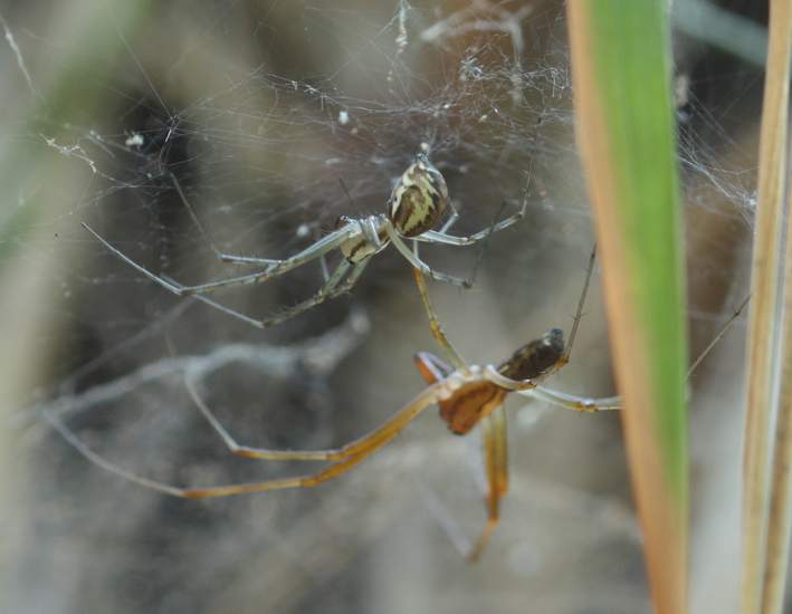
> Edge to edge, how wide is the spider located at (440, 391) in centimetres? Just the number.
1.2
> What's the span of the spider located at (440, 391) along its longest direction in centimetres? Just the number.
2.7
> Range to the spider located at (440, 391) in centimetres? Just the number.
4.9
